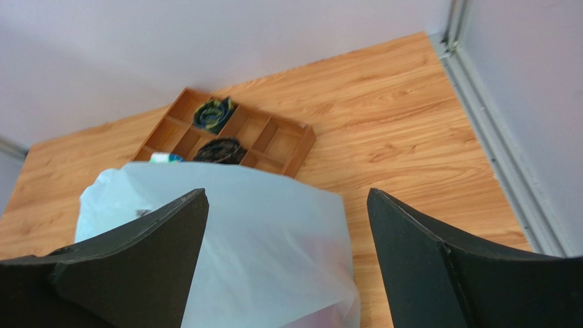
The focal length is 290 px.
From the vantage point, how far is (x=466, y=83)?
58.3 centimetres

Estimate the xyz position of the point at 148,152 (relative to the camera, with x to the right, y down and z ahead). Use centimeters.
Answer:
(-31.3, -2.3, 65.6)

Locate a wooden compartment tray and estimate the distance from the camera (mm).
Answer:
(273, 140), 609 mm

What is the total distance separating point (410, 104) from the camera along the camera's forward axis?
0.560 metres

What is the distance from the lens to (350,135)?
56.7 cm

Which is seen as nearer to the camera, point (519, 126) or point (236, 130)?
point (519, 126)

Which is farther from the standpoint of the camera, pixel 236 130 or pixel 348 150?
pixel 236 130

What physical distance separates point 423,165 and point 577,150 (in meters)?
0.190

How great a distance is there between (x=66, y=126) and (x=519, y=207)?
1051 mm

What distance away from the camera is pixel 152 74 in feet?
2.219

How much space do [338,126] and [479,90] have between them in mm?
285

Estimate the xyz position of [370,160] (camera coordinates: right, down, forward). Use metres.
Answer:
(0.149, -0.005, 0.532)

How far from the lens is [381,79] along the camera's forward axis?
1.988 feet

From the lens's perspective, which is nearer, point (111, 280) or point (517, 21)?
point (111, 280)

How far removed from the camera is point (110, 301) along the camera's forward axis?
0.069 metres

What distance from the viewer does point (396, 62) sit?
615 mm

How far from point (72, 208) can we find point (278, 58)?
23.67 inches

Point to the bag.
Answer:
(260, 239)

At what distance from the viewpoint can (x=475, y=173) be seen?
0.469 meters
